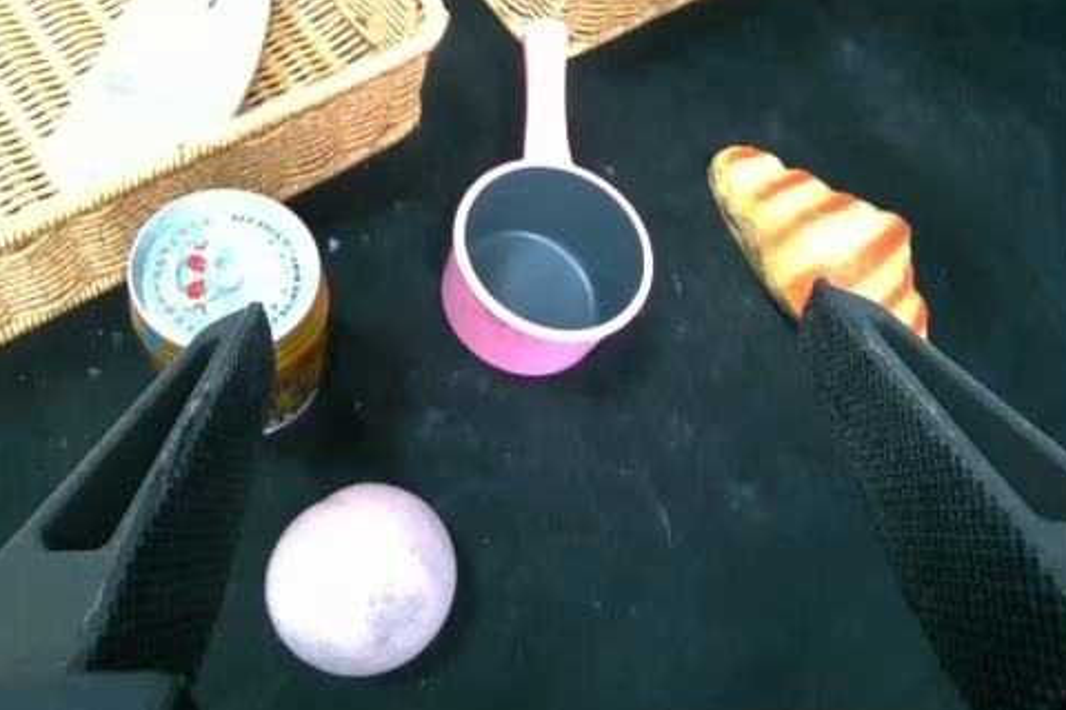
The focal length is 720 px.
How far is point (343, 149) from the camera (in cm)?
34.3
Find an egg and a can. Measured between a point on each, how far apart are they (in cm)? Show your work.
Egg: pixel (363, 569), depth ≈ 24.4 cm
Can: pixel (223, 256), depth ≈ 23.7 cm
Offset across the image ≈ 11.5 cm
Depth offset = 24.4 − 23.7 = 0.7 cm
Distance = √(offset across the image² + depth offset²) = √(11.5² + 0.7²) = 11.5 cm
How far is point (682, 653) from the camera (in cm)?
30.6
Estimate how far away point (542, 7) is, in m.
0.393
